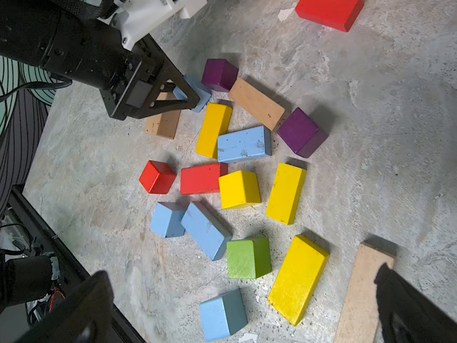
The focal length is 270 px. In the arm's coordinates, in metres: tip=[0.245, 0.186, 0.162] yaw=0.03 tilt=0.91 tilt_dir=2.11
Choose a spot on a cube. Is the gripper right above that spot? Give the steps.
Cube: at (165, 220)
Going straight down, the gripper lands at: (339, 249)
Error right in the image ≈ -0.178 m
Error up in the image ≈ 0.021 m
Image right, in the arm's axes = (cos(yaw), sin(yaw)) = (cos(0.03), sin(0.03)) = (1.000, 0.030)
Image up, in the arm's axes = (-sin(yaw), cos(yaw)) = (-0.030, 1.000)
Move = error right × image right + error up × image up = -0.178 × (1.000, 0.030) + 0.021 × (-0.030, 1.000) = (-0.179, 0.016) m
Target = tip + move = (0.245, 0.186) + (-0.179, 0.016) = (0.066, 0.202) m
Distance to move = √((-0.179)² + 0.016²) = 0.180 m
Lined up (within 0.02 m)? 0.180 ≥ 0.02, so no
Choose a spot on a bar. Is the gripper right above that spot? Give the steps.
Bar: at (243, 145)
Going straight down, the gripper lands at: (339, 249)
Error right in the image ≈ -0.083 m
Error up in the image ≈ 0.093 m
Image right, in the arm's axes = (cos(yaw), sin(yaw)) = (cos(0.03), sin(0.03)) = (1.000, 0.030)
Image up, in the arm's axes = (-sin(yaw), cos(yaw)) = (-0.030, 1.000)
Move = error right × image right + error up × image up = -0.083 × (1.000, 0.030) + 0.093 × (-0.030, 1.000) = (-0.086, 0.091) m
Target = tip + move = (0.245, 0.186) + (-0.086, 0.091) = (0.159, 0.277) m
Distance to move = √((-0.086)² + 0.091²) = 0.125 m
Lined up (within 0.02 m)? 0.125 ≥ 0.02, so no
